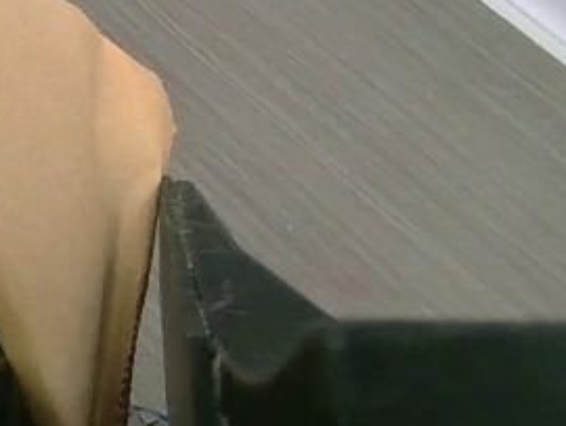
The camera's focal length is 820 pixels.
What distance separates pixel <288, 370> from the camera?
4.3 cm or so.
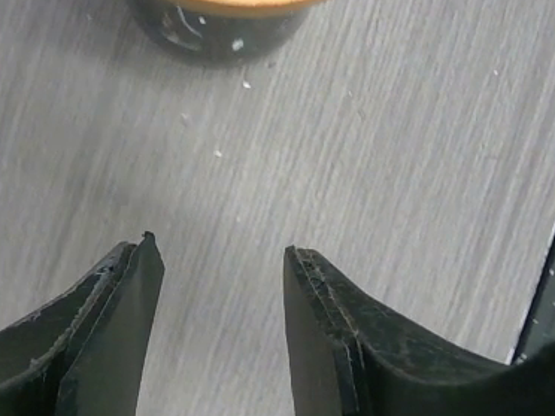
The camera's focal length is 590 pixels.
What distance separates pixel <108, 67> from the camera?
25.9 cm or so.
